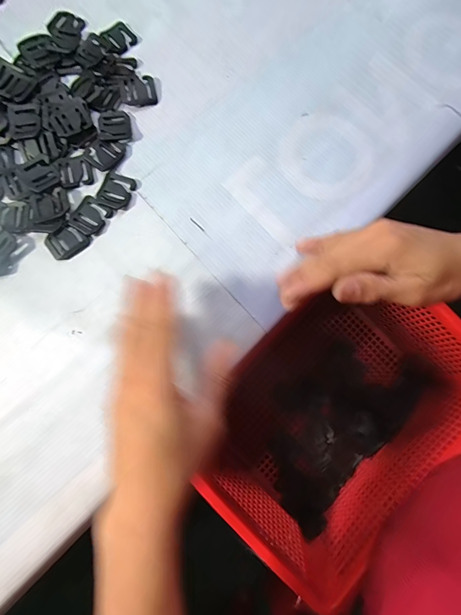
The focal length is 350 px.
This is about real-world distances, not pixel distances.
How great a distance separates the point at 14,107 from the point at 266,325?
0.311 m

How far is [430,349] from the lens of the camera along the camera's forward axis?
40.8 cm

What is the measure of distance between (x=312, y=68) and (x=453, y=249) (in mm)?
240

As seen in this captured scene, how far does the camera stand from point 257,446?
1.396ft

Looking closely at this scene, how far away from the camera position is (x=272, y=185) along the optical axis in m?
0.327

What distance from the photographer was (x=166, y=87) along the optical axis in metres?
0.347

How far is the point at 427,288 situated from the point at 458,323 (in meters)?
0.169

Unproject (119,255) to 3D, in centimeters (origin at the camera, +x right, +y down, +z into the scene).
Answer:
(-10.1, -4.7, 31.5)

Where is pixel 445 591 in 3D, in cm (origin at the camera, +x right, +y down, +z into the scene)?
(10.7, 14.2, 17.3)

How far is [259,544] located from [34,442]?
0.220 m

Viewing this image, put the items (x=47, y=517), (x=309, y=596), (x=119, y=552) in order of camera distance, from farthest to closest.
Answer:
(x=309, y=596) > (x=47, y=517) > (x=119, y=552)

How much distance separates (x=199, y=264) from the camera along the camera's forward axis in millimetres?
314

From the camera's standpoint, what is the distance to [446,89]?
341mm

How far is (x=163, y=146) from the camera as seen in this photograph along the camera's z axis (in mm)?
336

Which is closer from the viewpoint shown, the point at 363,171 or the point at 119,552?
the point at 119,552

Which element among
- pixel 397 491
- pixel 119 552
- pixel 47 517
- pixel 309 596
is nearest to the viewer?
pixel 119 552

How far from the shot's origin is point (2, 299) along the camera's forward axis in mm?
310

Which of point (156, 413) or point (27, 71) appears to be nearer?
point (156, 413)

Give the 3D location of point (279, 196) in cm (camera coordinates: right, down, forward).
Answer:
(4.6, -10.4, 32.5)

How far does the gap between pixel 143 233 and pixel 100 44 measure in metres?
0.209

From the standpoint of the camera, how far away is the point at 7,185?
0.322m

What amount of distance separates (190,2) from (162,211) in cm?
24.2
